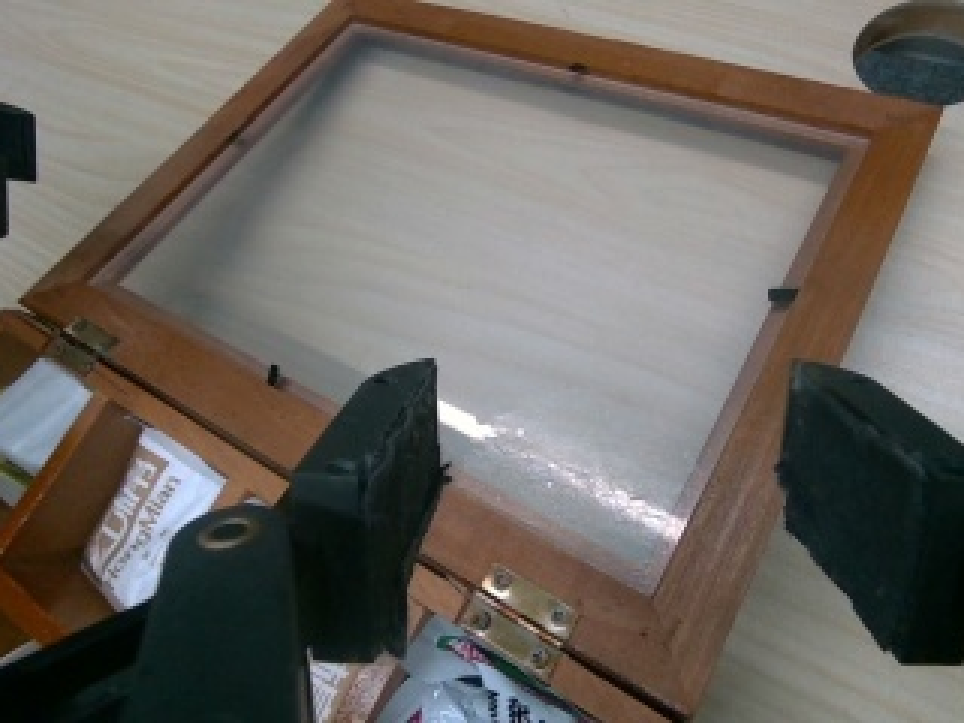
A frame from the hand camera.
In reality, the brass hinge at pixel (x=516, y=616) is 0.022 m wide.
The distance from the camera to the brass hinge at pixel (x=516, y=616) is 0.149 m.
